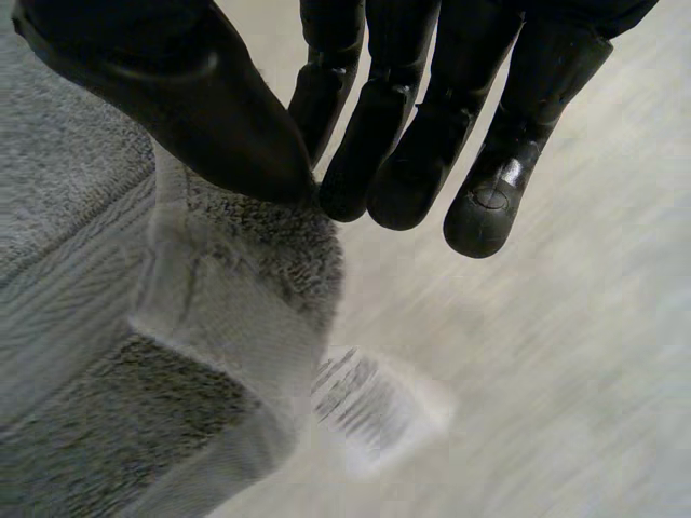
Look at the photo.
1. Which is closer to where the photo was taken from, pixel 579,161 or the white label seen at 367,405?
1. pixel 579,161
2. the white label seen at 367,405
2.
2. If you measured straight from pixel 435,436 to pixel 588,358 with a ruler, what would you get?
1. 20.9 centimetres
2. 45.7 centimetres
1.
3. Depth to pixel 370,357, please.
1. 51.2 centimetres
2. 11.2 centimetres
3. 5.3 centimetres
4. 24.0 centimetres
1.
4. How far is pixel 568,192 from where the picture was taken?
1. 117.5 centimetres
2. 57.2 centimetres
2.
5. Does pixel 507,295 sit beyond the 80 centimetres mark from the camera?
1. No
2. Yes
1.
